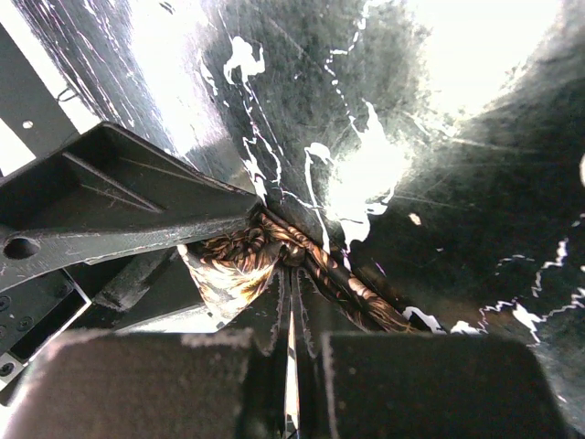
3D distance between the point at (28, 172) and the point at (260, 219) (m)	0.09
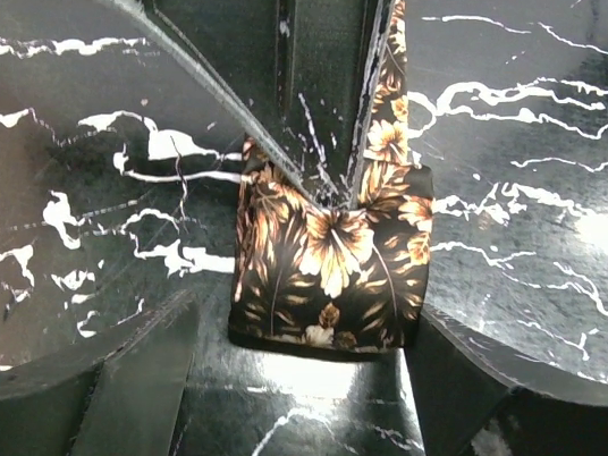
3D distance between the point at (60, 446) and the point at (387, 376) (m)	0.11
